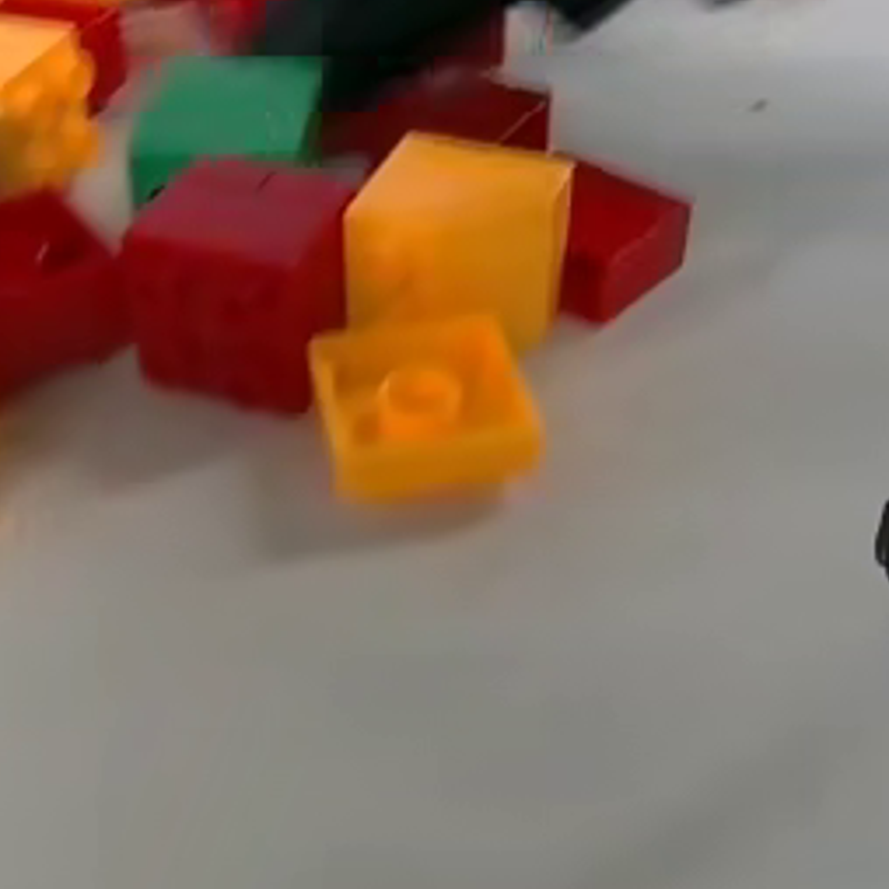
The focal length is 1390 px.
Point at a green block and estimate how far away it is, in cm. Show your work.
Pixel: (218, 106)
Edges: (130, 140), (319, 88)
Apparent size = √((319 - 130)² + (140 - 88)²) = 196 px
Physical size ≈ 4.1 cm
Distance = focal length · physical size / apparent size = 1390 · 4.1 / 196 = 29.1 cm
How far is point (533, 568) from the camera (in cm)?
21.2
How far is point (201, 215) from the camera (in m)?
0.24
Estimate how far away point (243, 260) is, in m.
0.23
